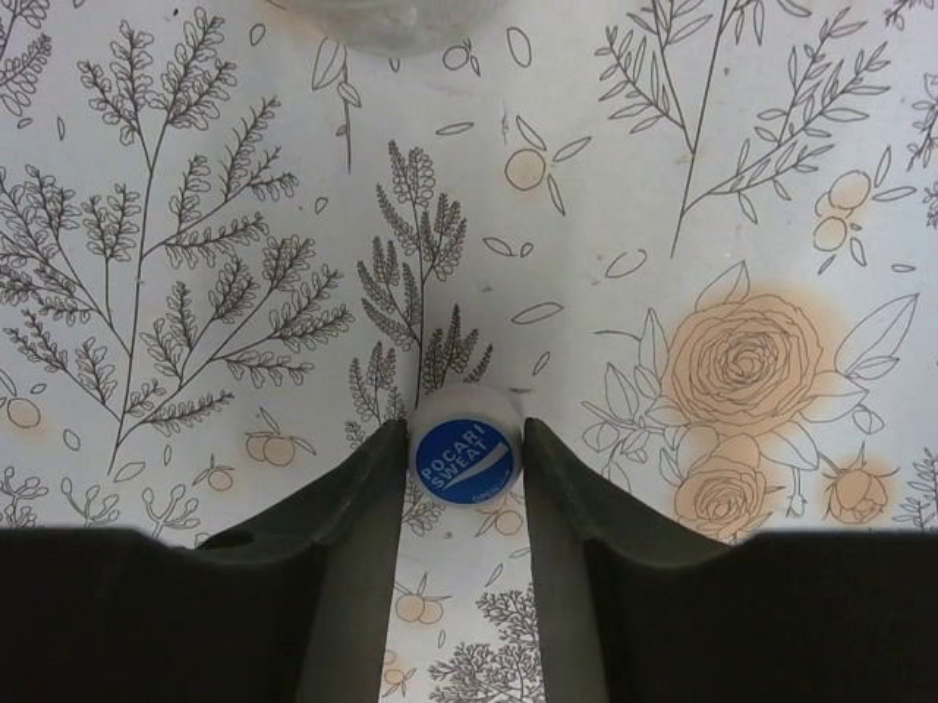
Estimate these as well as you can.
Distance from the fingertips to the blue cap: 0.012 m.
